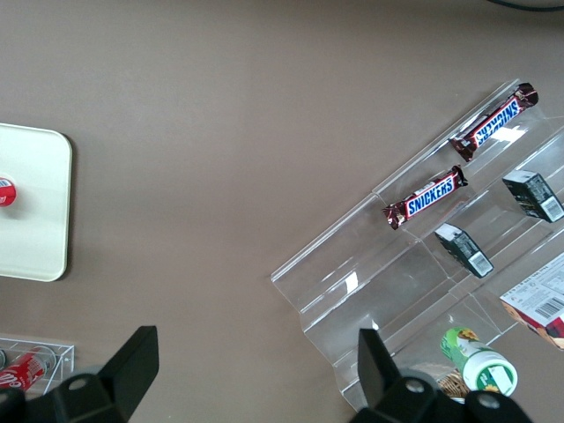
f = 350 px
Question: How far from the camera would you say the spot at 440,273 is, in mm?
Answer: Looks like 609 mm.

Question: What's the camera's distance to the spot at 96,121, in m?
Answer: I'd estimate 0.580 m.

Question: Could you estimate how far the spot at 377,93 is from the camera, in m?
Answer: I'd say 0.572 m.

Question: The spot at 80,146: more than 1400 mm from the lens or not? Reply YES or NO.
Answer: NO

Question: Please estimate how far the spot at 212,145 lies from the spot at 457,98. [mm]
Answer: Roughly 409 mm in a straight line.

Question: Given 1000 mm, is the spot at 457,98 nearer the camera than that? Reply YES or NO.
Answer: YES

